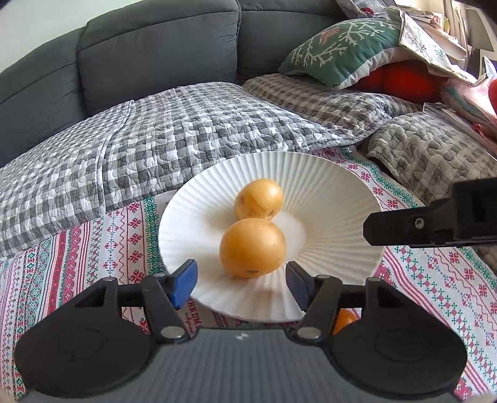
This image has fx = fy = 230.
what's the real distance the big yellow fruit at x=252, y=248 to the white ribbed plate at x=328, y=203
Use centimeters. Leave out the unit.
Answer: 12.3
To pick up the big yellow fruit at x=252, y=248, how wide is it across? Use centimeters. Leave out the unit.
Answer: 4.8
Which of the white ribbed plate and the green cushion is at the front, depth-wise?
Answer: white ribbed plate
